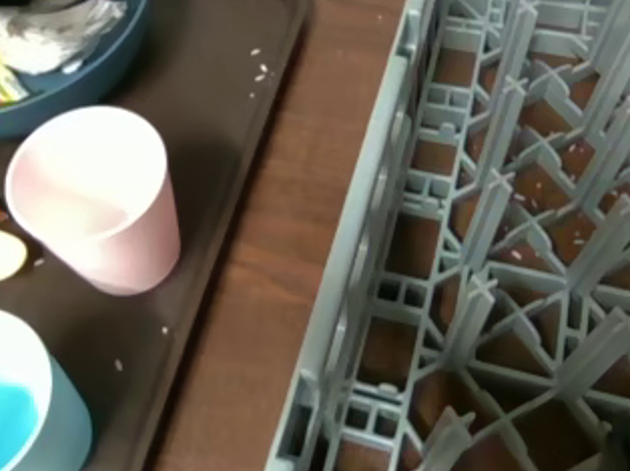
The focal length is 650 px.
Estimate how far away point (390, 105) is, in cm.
28.8
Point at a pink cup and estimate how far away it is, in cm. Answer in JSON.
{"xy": [89, 185], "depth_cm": 34.4}
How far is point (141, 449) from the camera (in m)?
0.314
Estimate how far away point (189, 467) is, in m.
0.315
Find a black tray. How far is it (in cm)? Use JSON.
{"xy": [117, 337], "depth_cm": 35.0}
